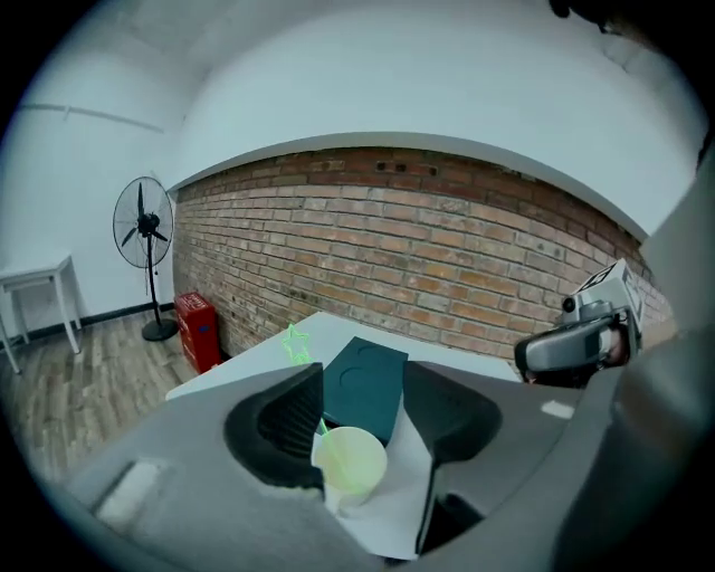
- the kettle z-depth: Not in frame.
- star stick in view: Yes.
